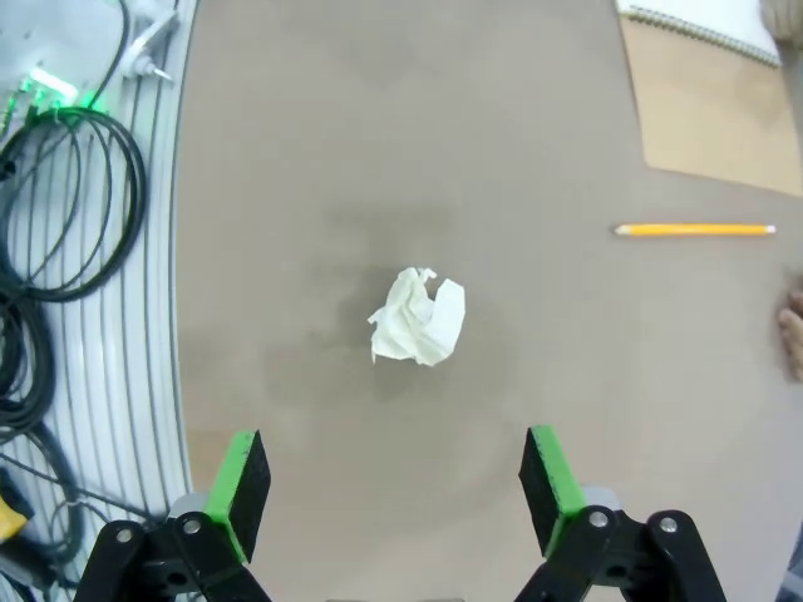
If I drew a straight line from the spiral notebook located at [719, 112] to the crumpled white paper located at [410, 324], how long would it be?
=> Somewhere around 322 mm.
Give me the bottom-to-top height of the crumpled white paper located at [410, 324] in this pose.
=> It's 42 mm tall.
